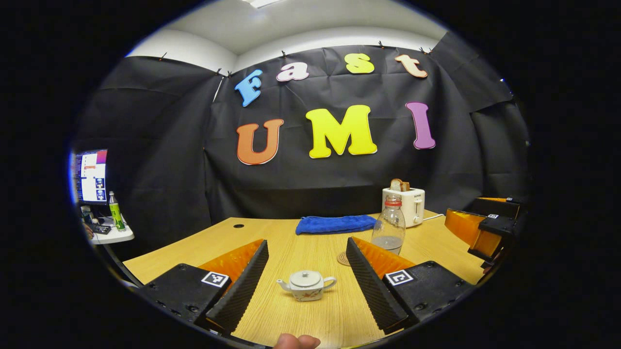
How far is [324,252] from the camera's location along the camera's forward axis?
40.7cm

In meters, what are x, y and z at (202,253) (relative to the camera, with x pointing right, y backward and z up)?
(-0.332, -0.345, -0.267)

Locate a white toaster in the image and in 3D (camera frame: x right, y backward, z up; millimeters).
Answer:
(410, 206), at (362, -459, -114)

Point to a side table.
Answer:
(113,236)

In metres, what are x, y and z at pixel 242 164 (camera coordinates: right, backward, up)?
(-0.383, -0.835, 0.092)

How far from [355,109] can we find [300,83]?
0.412 m

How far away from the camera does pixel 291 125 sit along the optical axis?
801mm

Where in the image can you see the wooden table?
(311,319)

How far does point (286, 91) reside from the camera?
0.826 metres

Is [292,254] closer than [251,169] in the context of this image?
Yes

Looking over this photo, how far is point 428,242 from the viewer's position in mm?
334

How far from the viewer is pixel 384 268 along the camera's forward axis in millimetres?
81

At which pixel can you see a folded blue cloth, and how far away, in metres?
(335, 224), 0.579 metres

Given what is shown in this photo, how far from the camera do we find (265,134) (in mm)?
838

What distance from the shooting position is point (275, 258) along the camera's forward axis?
379mm

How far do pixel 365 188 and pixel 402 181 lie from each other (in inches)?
8.07

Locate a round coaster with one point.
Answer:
(344, 259)

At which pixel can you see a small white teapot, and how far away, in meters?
(306,285), 0.181 meters

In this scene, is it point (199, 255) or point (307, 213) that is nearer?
point (199, 255)

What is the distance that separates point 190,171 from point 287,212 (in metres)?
0.669

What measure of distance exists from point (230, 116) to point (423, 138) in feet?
3.852

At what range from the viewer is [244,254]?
107 mm

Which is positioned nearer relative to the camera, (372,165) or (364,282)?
(364,282)
